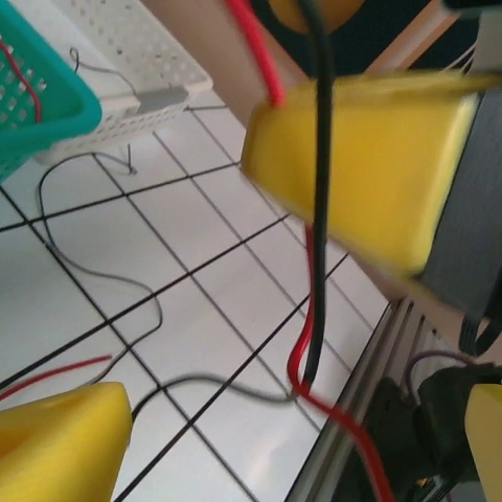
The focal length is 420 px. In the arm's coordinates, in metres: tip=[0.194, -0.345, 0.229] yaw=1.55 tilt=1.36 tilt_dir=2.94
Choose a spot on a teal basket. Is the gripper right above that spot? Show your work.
Teal basket: pixel (2, 135)
Spot straight below the gripper: below the image
Offset right in the image ≈ -0.111 m
Offset up in the image ≈ 0.159 m
Image right, in the arm's axes = (cos(yaw), sin(yaw)) = (cos(1.55), sin(1.55)) = (0.021, 1.000)
Image up, in the arm's axes = (-sin(yaw), cos(yaw)) = (-1.000, 0.021)
Move = offset right × image right + offset up × image up = -0.111 × (0.021, 1.000) + 0.159 × (-1.000, 0.021) = (-0.161, -0.108) m
Goal = tip + move = (0.194, -0.345) + (-0.161, -0.108) = (0.033, -0.453) m
Distance to move = √((-0.161)² + (-0.108)²) = 0.194 m
Lined up (within 0.02 m)? 0.194 ≥ 0.02, so no
